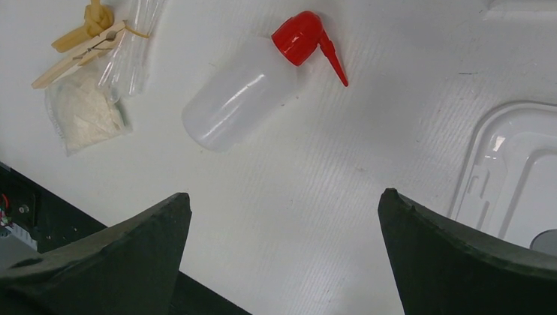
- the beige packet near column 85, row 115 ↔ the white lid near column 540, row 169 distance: 0.46m
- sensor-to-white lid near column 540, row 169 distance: 0.24m
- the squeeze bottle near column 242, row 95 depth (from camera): 0.27m
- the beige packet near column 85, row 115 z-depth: 0.39m
